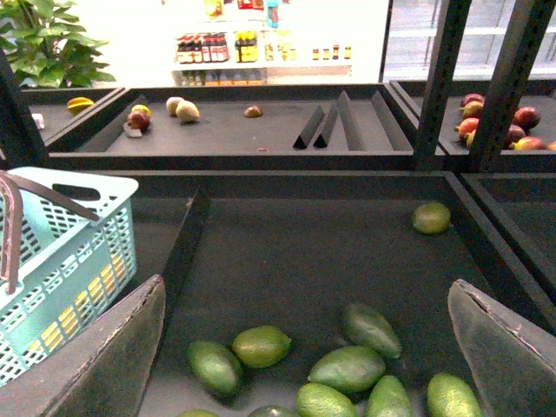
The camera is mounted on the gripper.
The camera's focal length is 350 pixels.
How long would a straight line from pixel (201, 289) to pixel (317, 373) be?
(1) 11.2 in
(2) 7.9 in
(1)
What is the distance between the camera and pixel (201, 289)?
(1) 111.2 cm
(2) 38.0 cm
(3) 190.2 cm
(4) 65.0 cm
(4)
